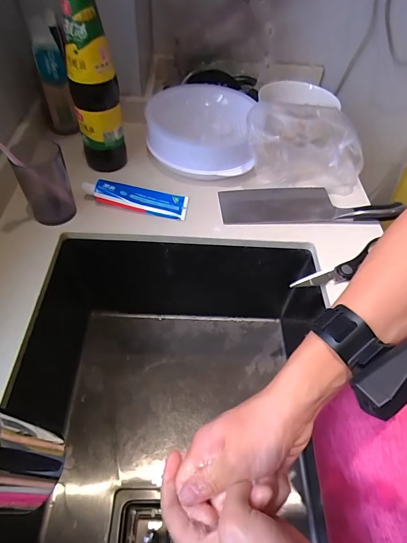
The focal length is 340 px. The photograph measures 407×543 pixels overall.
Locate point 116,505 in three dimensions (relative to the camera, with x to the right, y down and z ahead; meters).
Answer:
(-0.125, 0.337, 0.492)

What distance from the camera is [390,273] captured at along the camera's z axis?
29.2cm

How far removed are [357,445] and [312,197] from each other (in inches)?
15.17

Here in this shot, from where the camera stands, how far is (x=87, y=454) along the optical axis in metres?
0.518

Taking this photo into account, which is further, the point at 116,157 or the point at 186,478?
the point at 116,157

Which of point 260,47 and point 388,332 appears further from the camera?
point 260,47

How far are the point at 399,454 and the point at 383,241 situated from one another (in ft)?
0.675

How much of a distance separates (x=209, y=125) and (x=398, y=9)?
0.484m

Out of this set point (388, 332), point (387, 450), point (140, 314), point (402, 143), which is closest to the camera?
point (388, 332)

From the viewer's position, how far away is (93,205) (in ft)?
1.764

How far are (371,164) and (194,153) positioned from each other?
0.712 m

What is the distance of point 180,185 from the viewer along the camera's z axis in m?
0.593

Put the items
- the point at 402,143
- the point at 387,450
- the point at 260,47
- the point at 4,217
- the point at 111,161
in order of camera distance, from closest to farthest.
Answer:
the point at 387,450 < the point at 4,217 < the point at 111,161 < the point at 260,47 < the point at 402,143

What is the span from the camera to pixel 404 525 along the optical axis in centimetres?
30.0

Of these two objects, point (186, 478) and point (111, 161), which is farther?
point (111, 161)

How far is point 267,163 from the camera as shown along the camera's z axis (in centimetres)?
54.5

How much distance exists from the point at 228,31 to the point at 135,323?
24.54 inches

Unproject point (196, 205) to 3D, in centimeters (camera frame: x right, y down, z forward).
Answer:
(-1.3, -11.5, 59.4)

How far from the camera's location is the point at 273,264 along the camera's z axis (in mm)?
575

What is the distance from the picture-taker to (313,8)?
797 mm

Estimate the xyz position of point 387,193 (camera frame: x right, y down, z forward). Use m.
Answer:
(0.605, -0.256, 1.124)

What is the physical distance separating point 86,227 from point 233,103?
0.361 m

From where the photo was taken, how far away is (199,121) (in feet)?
2.058
